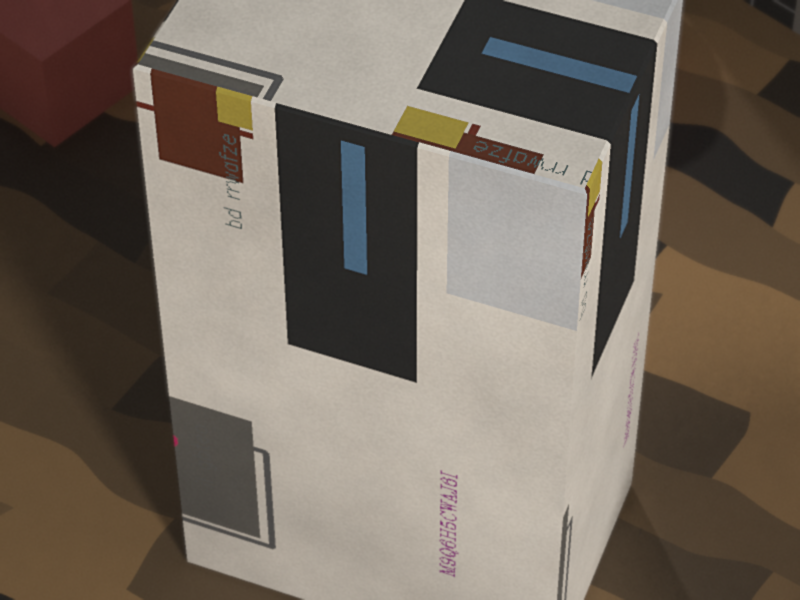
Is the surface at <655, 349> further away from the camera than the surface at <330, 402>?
Yes.
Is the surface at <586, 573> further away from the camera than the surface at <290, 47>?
Yes.
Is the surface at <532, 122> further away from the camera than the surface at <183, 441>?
No.
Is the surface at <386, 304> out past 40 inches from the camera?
No.
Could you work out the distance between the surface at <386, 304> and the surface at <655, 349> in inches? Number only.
6.6
